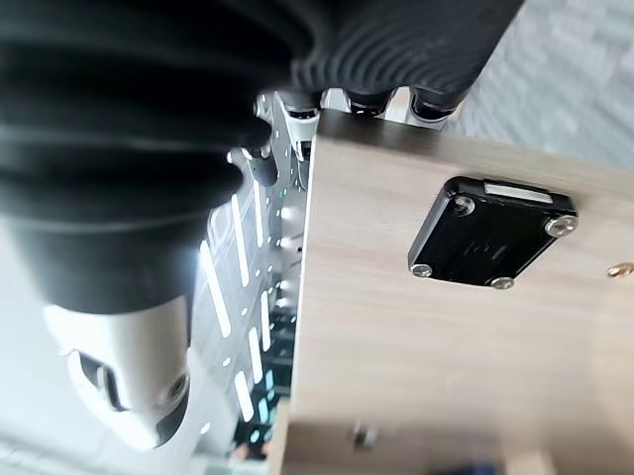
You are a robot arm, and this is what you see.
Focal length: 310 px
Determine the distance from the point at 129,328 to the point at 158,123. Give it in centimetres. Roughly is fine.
5 cm.
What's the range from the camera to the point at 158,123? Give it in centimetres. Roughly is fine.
5 cm.
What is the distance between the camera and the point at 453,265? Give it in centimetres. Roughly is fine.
12 cm.
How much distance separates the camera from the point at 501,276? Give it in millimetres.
121 mm.
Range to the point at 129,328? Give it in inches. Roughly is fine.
3 in.
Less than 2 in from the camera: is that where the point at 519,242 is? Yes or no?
No.
